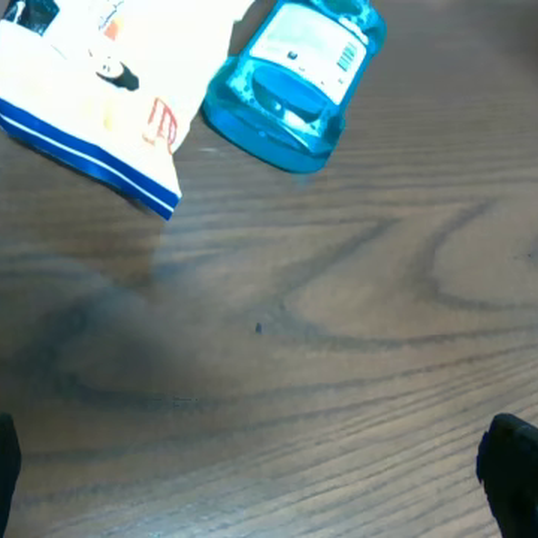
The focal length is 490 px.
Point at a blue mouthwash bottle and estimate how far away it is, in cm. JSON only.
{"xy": [281, 88], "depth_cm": 26.0}
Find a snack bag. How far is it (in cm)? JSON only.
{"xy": [88, 72], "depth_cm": 20.4}
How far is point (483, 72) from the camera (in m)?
0.37
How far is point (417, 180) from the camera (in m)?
0.31
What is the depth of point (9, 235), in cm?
21.9
